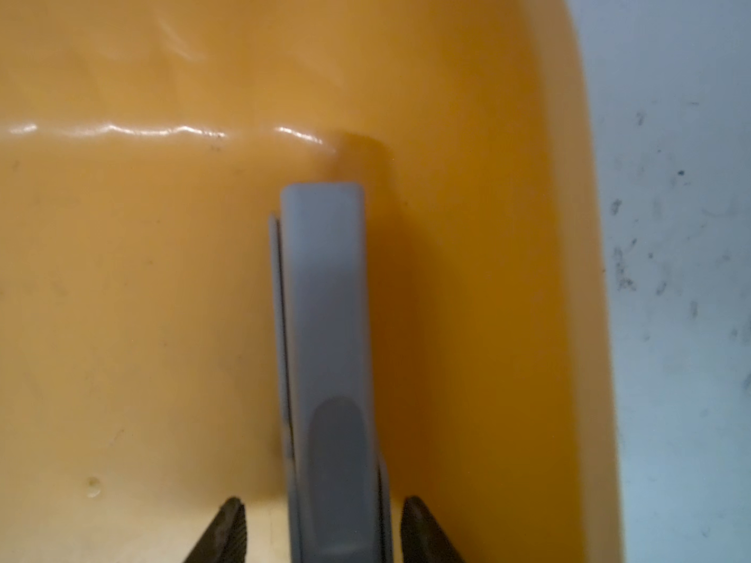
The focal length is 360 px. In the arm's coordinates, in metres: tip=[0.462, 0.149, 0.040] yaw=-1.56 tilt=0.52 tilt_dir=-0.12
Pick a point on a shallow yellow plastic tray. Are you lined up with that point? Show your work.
Shallow yellow plastic tray: at (38, 275)
Where the gripper would land: (326, 515)
Error right in the image ≈ -0.087 m
Error up in the image ≈ 0.061 m
Image right, in the arm's axes = (cos(yaw), sin(yaw)) = (cos(-1.56), sin(-1.56)) = (0.011, -1.000)
Image up, in the arm's axes = (-sin(yaw), cos(yaw)) = (1.000, 0.011)
Move = error right × image right + error up × image up = -0.087 × (0.011, -1.000) + 0.061 × (1.000, 0.011) = (0.060, 0.088) m
Goal = tip + move = (0.462, 0.149) + (0.060, 0.088) = (0.522, 0.237) m
Length of the move = √(0.060² + 0.088²) = 0.107 m
Lined up (within 0.02 m)? 0.107 ≥ 0.02, so no
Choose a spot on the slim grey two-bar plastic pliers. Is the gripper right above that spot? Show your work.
Slim grey two-bar plastic pliers: at (322, 307)
Where the gripper would land: (326, 515)
Error right in the image ≈ -0.002 m
Error up in the image ≈ 0.051 m
Image right, in the arm's axes = (cos(yaw), sin(yaw)) = (cos(-1.56), sin(-1.56)) = (0.011, -1.000)
Image up, in the arm's axes = (-sin(yaw), cos(yaw)) = (1.000, 0.011)
Move = error right × image right + error up × image up = -0.002 × (0.011, -1.000) + 0.051 × (1.000, 0.011) = (0.051, 0.003) m
Goal = tip + move = (0.462, 0.149) + (0.051, 0.003) = (0.513, 0.152) m
Length of the move = √(0.051² + 0.003²) = 0.051 m
Lined up (within 0.02 m)? 0.051 ≥ 0.02, so no
